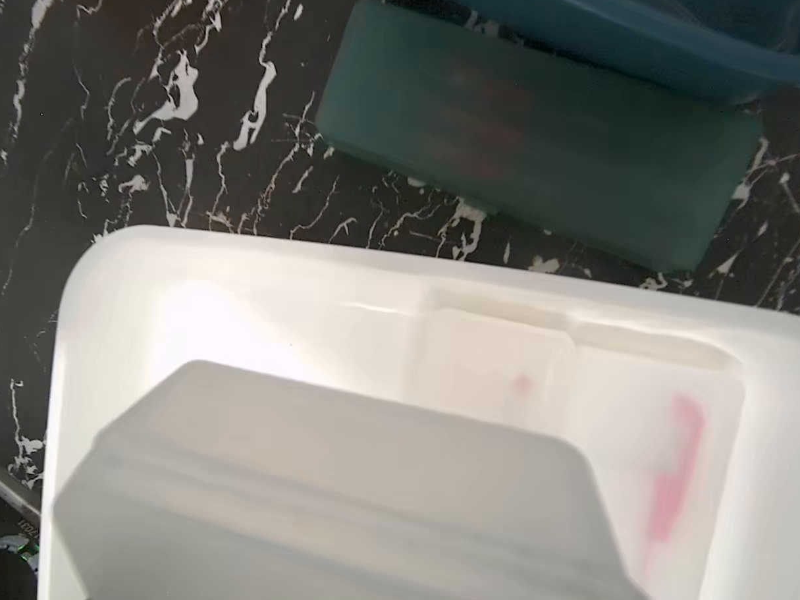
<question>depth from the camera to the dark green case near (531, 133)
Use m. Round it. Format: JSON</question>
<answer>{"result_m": 0.21}</answer>
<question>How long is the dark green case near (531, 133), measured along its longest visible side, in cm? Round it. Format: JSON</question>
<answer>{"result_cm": 19}</answer>
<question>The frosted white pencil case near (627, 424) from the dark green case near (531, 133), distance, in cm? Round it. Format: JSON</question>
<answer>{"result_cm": 14}</answer>
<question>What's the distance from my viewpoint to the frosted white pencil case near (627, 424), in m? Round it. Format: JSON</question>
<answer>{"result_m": 0.21}</answer>
